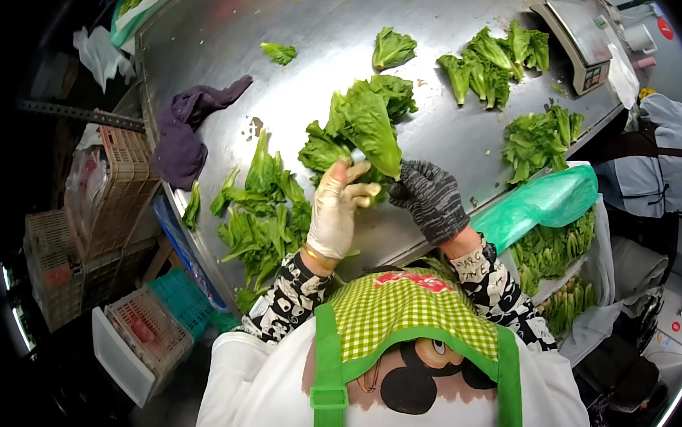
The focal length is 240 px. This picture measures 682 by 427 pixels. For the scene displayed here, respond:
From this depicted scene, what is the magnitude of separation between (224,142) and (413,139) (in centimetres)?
39.4

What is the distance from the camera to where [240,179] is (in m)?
0.467

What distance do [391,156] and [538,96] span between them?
490 millimetres

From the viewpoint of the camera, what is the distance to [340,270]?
47.9cm

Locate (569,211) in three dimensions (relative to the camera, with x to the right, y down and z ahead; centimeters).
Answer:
(47.0, -1.1, 32.6)

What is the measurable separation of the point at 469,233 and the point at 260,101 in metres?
0.457

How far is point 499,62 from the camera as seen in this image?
35.0 cm

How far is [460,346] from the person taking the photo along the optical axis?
16.2 centimetres

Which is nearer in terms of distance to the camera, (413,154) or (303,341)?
(303,341)

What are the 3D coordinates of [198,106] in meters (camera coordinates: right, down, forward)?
(-0.309, -0.229, 0.413)

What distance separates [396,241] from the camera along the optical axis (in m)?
0.466

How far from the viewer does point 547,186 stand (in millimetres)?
347

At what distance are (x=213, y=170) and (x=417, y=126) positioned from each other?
43.7 centimetres

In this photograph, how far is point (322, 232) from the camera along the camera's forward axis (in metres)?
0.301

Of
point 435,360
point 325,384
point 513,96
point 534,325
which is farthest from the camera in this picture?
point 513,96

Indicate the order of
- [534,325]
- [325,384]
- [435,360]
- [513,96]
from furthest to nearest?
1. [513,96]
2. [534,325]
3. [435,360]
4. [325,384]

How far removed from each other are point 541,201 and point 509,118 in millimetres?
207

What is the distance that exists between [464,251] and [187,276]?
5.075 feet

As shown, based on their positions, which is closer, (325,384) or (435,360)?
(325,384)

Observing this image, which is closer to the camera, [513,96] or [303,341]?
[303,341]

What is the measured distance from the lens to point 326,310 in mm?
280

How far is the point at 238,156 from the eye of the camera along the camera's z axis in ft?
1.516

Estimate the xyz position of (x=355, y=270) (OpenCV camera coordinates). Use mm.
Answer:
(29, 114, 477)
